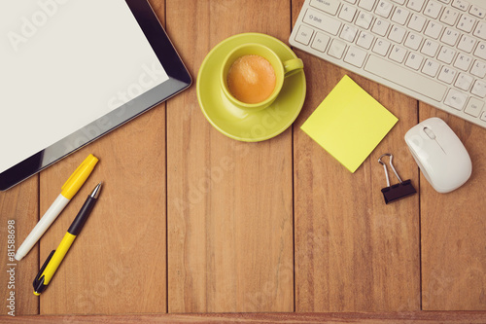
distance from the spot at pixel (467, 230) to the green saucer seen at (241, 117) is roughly 10.8 inches
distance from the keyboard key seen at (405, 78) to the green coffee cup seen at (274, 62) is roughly 5.8 inches
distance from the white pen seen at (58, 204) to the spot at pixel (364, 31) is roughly 15.0 inches
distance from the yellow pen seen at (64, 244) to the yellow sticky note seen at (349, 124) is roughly 13.3 inches
